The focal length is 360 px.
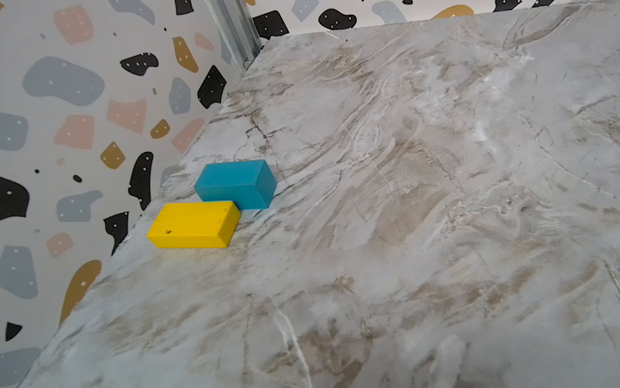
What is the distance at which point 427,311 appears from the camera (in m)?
0.178

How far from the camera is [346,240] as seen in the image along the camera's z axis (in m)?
0.226

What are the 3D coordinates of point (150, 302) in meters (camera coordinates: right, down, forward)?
(-0.102, 0.067, 0.248)

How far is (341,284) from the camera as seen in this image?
207 millimetres

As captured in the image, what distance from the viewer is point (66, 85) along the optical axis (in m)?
0.336

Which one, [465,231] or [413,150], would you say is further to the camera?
[413,150]

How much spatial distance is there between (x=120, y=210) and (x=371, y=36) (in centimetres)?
31.1

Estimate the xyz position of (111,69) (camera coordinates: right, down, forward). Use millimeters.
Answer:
(-182, -108, 371)

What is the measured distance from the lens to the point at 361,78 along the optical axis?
350mm

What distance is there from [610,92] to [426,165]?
0.144m

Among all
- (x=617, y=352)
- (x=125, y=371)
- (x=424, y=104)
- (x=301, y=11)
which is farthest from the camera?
(x=301, y=11)

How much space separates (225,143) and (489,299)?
264 mm

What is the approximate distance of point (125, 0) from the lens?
0.382 meters

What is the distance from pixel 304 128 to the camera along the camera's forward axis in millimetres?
324

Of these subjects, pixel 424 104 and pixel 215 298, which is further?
pixel 424 104

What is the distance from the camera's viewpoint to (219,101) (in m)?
0.483

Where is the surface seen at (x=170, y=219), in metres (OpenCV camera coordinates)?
(-0.098, 0.018, 0.275)

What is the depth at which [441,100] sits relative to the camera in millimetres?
288

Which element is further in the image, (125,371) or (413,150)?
(413,150)

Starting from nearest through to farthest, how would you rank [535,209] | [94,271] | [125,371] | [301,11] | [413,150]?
[535,209] → [125,371] → [413,150] → [94,271] → [301,11]

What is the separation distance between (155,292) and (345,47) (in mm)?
300

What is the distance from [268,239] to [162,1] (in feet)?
0.997

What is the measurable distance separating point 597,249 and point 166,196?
315mm
